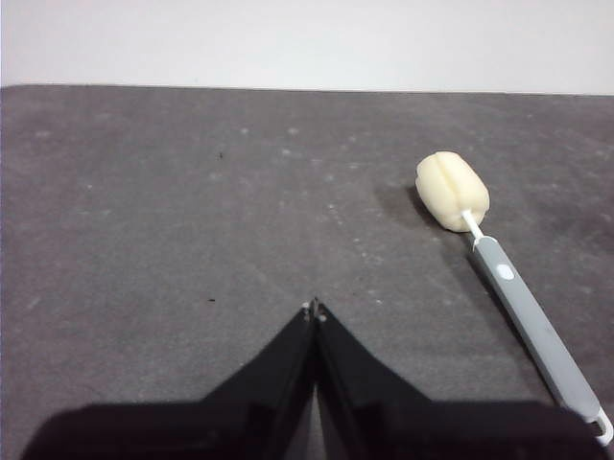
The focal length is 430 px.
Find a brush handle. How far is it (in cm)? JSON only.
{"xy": [561, 373], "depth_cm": 25.2}
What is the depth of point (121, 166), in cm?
45.9
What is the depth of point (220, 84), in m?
0.703
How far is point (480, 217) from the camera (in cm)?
38.4
